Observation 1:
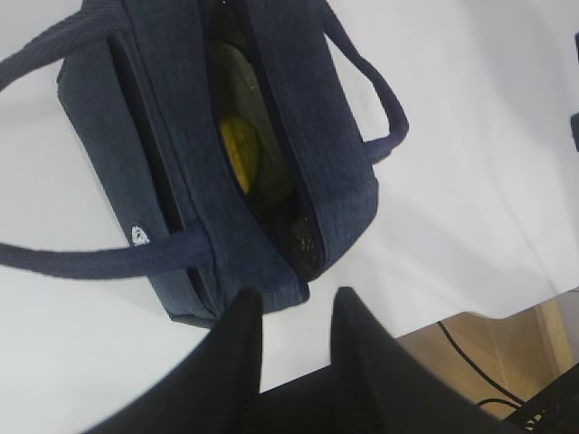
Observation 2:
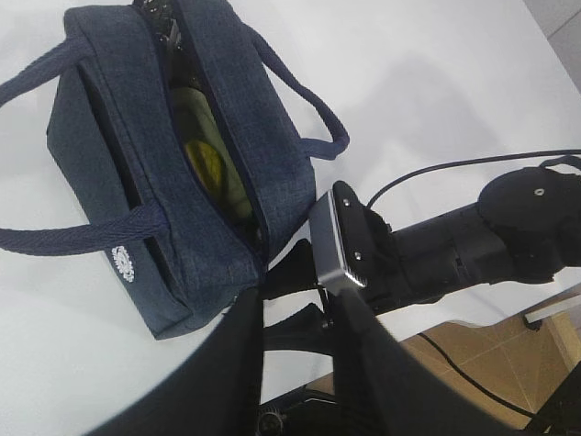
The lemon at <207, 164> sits 360 millimetres from the camera.
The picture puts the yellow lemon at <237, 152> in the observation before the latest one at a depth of 303 millimetres.
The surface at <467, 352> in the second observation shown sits 1507 millimetres from the camera.
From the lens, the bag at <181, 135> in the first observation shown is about 213 millimetres away.
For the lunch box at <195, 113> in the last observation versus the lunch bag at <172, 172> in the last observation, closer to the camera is the lunch bag.
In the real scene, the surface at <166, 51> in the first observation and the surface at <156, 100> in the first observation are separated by 24 millimetres, point to point.
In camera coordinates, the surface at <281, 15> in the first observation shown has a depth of 250 millimetres.
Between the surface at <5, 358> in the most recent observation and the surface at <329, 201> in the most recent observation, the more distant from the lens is the surface at <5, 358> in the most recent observation.
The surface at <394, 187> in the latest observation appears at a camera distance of 551 millimetres.
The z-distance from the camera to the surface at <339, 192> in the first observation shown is 263 millimetres.
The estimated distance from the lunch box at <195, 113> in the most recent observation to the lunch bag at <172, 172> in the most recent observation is 136 millimetres.
